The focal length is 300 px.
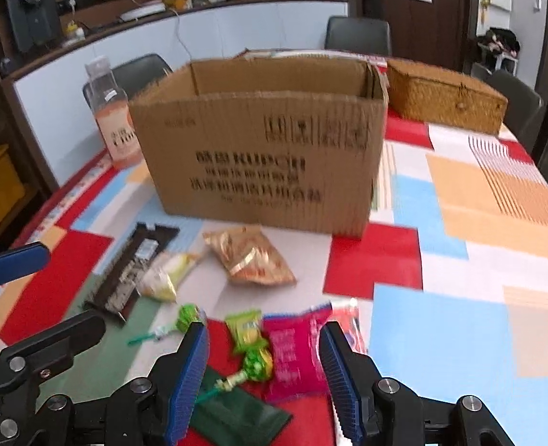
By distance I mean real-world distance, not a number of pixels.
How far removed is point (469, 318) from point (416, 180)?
0.213 meters

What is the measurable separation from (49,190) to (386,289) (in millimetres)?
1237

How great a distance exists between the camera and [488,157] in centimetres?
42.9

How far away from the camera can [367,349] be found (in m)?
0.215

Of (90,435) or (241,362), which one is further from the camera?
(241,362)

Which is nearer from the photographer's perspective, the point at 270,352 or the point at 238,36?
the point at 270,352

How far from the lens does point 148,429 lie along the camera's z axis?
0.057 m

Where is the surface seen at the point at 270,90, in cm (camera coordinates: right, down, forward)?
(-0.3, -17.0, 35.1)

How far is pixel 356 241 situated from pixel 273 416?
0.631 ft

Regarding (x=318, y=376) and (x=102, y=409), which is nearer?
(x=102, y=409)

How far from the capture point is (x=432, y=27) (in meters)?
1.738

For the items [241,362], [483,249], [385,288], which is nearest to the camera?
[241,362]

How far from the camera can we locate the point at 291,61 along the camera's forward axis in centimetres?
31.9

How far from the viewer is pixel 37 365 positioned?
3.09 inches

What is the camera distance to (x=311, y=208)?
287 millimetres

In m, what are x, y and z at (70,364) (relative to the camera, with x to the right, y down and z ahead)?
(-0.085, 0.057, 0.092)

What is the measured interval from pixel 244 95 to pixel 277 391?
0.225 meters

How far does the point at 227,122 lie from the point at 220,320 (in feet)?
0.558

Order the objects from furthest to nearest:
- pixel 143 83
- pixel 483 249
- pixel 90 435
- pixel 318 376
1. pixel 143 83
2. pixel 483 249
3. pixel 318 376
4. pixel 90 435

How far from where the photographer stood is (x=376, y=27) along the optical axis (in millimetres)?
1386

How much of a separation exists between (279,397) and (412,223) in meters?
0.240

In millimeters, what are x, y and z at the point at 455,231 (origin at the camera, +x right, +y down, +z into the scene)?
(215, 6, 304)

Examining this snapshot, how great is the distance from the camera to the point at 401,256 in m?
0.283
